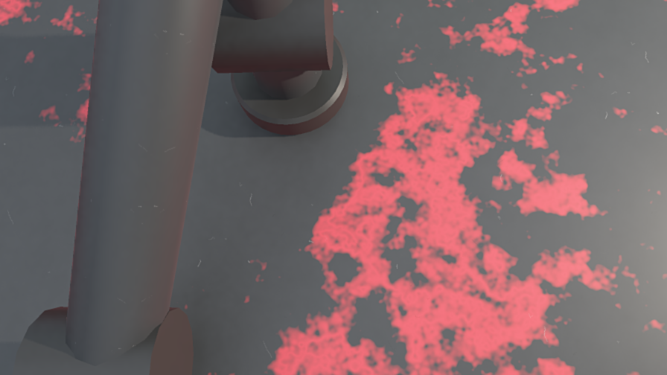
(1) How far into the scene is pixel <439, 355>, counting from the camera?
Solution: 47.6 centimeters
(2) How far is pixel <178, 342> from me, looking through this camera?
Solution: 41.4 centimeters
(3) Give me the range from the camera to pixel <252, 108>.
Solution: 52.1 centimeters
(4) what is distance of pixel <499, 175> to the camera
Solution: 51.8 centimeters
(5) Depth check: is pixel <586, 228> in front of pixel <65, 338> from the camera's point of view? True or false?
Solution: false
(6) Estimate the distance that separates pixel <586, 228> and pixel <252, 108>.
Solution: 33.5 centimeters
(7) Is pixel <94, 285> less than 25 centimeters out from the lens? True or false?
Solution: false
